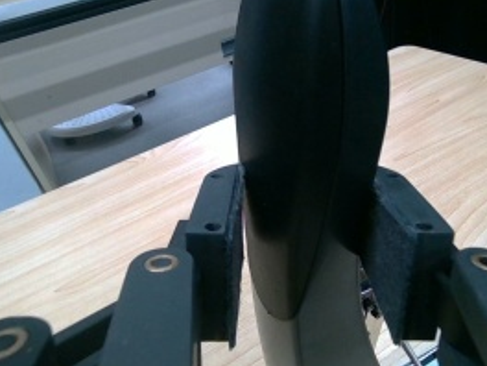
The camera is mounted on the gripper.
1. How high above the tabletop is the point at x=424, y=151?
0.0 inches
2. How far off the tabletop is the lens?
10.3 inches
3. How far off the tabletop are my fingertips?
7.5 inches
